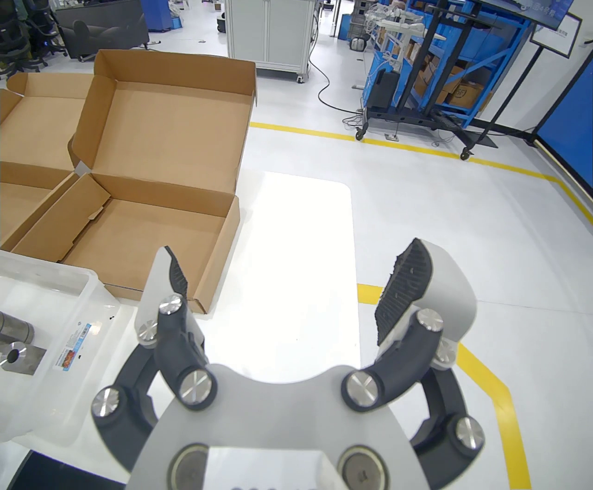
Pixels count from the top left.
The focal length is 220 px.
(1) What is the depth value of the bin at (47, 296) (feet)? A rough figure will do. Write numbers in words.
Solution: one foot
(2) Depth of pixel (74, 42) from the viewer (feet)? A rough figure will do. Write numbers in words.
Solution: nine feet
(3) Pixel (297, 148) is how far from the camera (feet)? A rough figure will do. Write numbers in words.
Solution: six feet
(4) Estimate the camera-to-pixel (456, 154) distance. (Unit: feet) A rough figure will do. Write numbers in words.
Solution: six feet
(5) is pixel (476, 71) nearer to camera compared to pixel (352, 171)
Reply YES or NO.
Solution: NO
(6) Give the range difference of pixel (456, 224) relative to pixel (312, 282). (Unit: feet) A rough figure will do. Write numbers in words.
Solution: three feet
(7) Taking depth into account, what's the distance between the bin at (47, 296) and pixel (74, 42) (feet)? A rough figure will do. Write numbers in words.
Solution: fourteen feet
